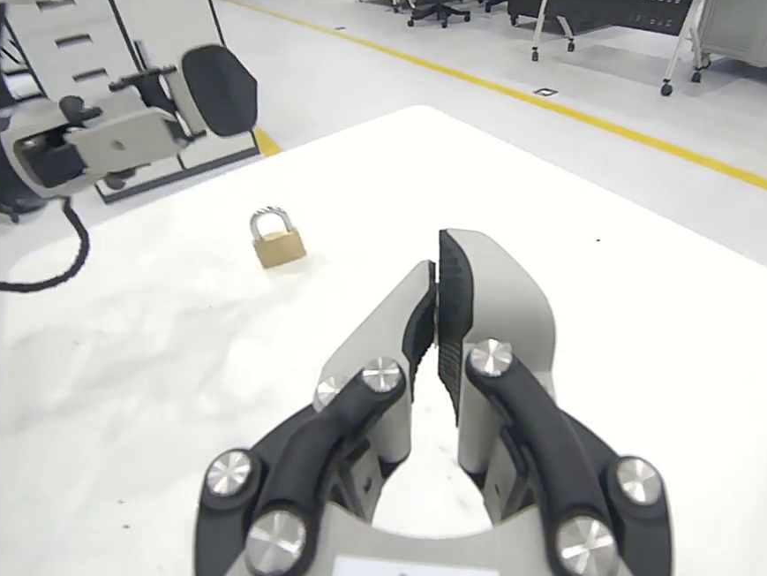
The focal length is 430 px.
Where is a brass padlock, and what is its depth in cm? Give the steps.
Pixel: (274, 248)
Edge pixels: (253, 242), (295, 229)
Apparent size = √((295 − 253)² + (242 − 229)²) = 44 px
True size ≈ 4.2 cm
Depth = focal length × true size ÷ apparent size = 430 × 4.2 ÷ 44 = 41.0 cm
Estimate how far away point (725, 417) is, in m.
0.256
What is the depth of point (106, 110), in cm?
23.3
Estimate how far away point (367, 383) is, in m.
0.083
